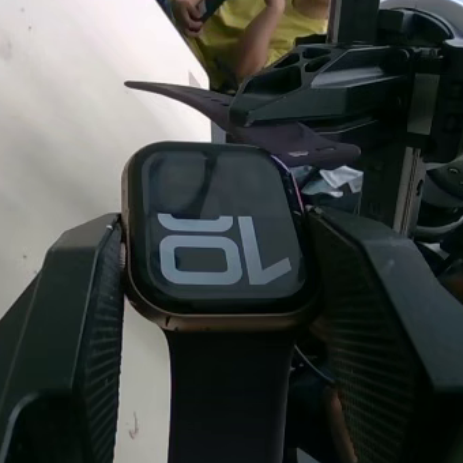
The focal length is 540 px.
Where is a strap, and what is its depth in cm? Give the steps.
Location: (222, 433)
Endpoints: (171, 420), (285, 421)
Size in pixels = sqrt((285 - 171)**2 + (421 - 420)**2) = 114 px
True size ~ 2.0 cm
Distance from the camera = focal length * true size / size in pixels = 540 * 2.0 / 114 = 9.5 cm
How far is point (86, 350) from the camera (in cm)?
6.2
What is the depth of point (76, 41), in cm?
35.5
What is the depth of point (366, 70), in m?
0.152
